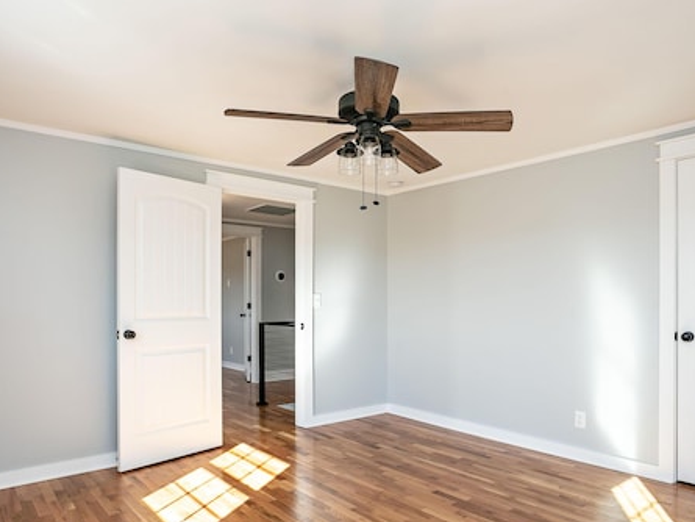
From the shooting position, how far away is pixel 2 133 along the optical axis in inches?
137

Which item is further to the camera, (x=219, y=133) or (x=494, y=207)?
(x=494, y=207)

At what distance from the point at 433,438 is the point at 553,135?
8.61 ft

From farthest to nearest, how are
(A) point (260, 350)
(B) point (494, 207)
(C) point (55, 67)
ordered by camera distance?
(A) point (260, 350)
(B) point (494, 207)
(C) point (55, 67)

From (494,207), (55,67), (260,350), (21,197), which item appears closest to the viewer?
(55,67)

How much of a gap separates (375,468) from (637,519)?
167 centimetres

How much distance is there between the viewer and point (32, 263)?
11.6ft

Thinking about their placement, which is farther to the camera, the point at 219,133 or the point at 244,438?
the point at 244,438

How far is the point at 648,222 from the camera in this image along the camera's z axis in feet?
11.0

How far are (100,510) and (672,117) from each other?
412cm

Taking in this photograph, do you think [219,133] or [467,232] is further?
[467,232]

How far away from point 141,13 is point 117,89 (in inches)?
35.0

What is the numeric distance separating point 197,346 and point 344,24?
276cm

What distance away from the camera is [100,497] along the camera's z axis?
10.4ft

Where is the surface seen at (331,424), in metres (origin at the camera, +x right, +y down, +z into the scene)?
(-0.14, 1.54, 4.81)

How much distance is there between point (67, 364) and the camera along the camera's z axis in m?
3.63

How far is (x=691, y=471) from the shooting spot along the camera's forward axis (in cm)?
309

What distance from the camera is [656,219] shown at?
3303 millimetres

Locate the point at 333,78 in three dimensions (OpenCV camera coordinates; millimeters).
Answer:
(-64, -922, 2651)

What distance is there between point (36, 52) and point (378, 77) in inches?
64.7

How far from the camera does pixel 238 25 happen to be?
219 centimetres

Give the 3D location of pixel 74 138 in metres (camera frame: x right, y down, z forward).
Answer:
(-1.88, -0.84, 3.73)

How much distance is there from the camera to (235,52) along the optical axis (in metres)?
2.42
